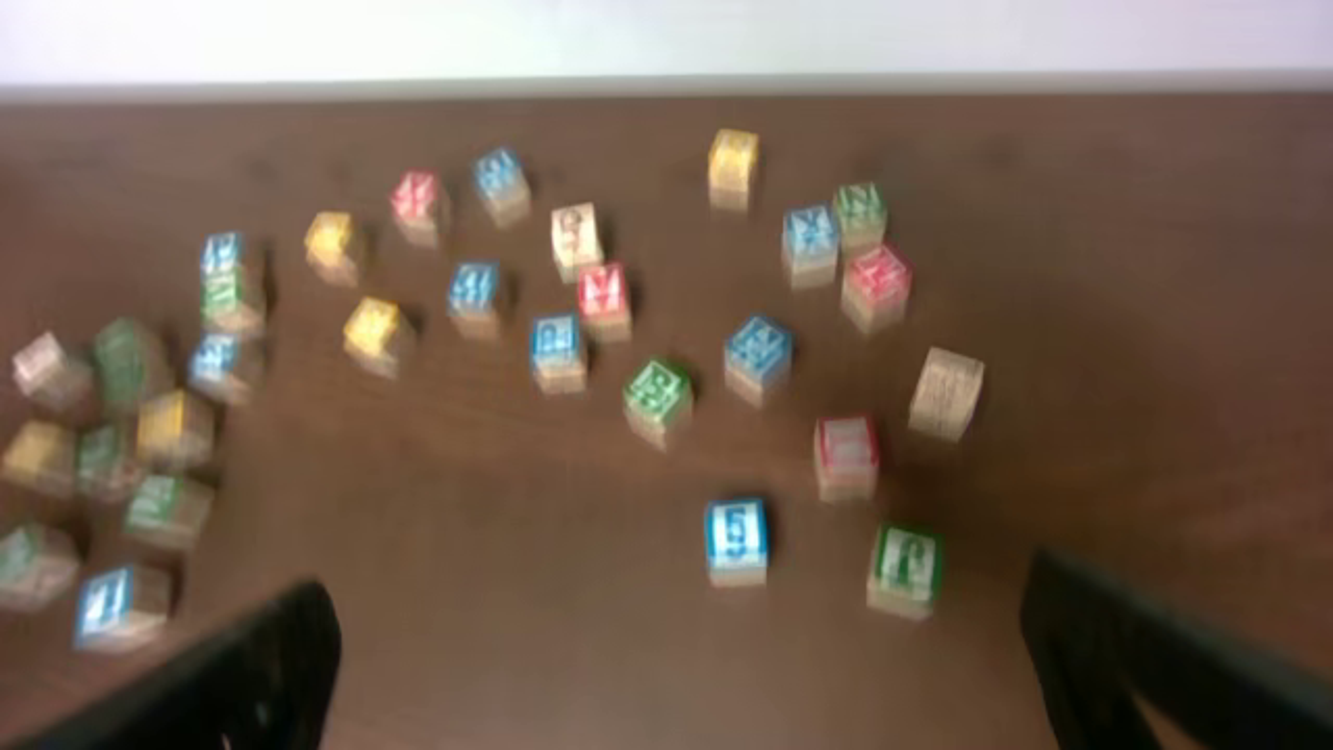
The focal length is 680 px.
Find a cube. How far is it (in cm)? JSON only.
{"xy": [946, 394], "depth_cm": 36.7}
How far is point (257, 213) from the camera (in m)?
0.567
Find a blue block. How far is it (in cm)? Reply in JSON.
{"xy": [761, 342], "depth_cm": 39.9}
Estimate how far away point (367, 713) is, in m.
0.361
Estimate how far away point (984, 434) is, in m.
0.386
